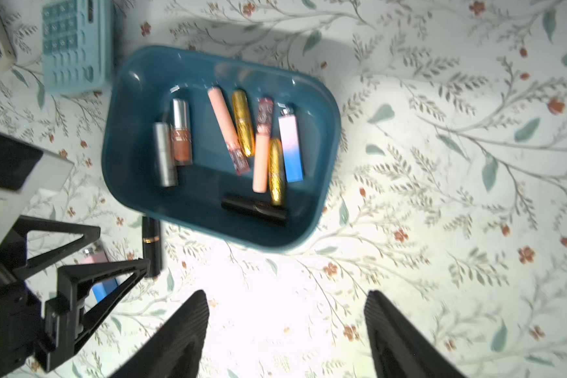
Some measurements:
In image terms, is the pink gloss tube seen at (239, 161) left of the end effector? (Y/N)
Y

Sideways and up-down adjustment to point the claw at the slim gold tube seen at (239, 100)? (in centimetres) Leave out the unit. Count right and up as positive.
(-6.2, +4.9)

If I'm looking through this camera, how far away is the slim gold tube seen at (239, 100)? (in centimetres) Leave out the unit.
26.0

